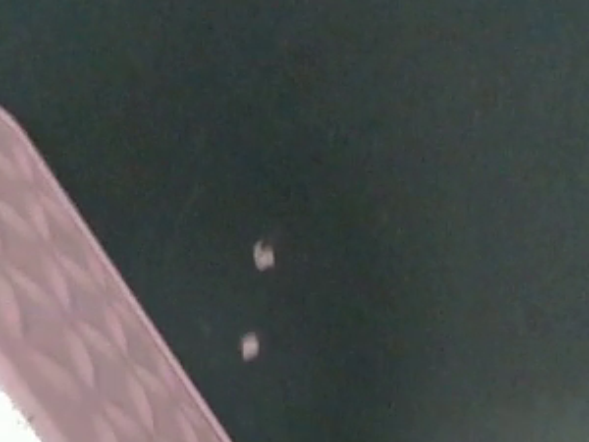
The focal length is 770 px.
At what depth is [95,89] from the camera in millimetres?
113

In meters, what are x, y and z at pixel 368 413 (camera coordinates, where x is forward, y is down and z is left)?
(0.115, 0.029, -0.011)

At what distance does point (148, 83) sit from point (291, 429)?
0.056 metres

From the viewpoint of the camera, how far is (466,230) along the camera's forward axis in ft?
0.375

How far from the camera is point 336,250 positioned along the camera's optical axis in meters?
0.114

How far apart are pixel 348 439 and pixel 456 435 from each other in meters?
0.017

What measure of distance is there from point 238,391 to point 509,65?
0.062m

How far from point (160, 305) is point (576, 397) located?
65mm

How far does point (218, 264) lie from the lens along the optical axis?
0.114m

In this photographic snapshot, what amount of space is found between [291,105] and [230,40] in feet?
0.041

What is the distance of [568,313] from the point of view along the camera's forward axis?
0.115m

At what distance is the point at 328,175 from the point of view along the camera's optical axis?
11.4 centimetres

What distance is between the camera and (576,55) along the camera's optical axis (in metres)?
0.114

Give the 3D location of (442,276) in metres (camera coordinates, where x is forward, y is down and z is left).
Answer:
(0.115, 0.008, -0.022)

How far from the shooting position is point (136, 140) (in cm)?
11.3

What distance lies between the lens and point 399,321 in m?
0.115

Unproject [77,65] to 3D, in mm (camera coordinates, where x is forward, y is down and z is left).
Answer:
(113, -22, 31)

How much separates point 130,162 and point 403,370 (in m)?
0.051
